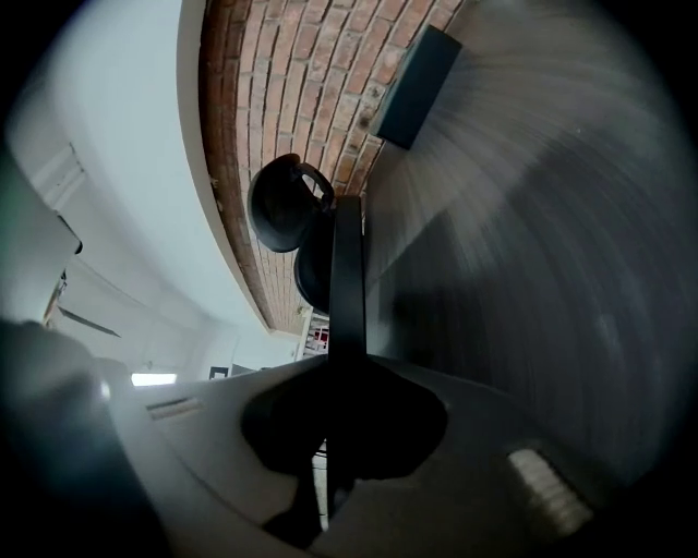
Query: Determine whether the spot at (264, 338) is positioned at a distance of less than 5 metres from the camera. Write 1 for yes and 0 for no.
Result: 1
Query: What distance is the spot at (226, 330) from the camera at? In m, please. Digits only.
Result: 3.08
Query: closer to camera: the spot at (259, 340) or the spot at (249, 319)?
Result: spot at (249, 319)
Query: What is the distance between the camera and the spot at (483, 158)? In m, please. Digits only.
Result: 0.10
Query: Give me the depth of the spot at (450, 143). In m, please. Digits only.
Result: 0.14
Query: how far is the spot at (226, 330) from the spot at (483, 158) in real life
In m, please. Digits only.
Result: 4.36
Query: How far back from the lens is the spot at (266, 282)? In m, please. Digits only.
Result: 1.41
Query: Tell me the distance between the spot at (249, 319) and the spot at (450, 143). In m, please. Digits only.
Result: 2.90
